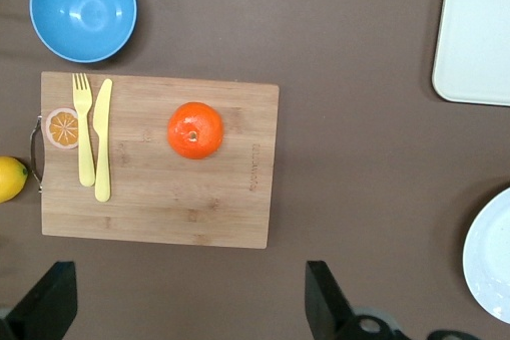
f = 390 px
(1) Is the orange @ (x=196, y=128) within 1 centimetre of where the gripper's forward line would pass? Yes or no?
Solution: No.
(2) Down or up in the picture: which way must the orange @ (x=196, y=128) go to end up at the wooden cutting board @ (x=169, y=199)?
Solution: down
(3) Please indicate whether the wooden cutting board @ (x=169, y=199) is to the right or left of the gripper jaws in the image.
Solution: left
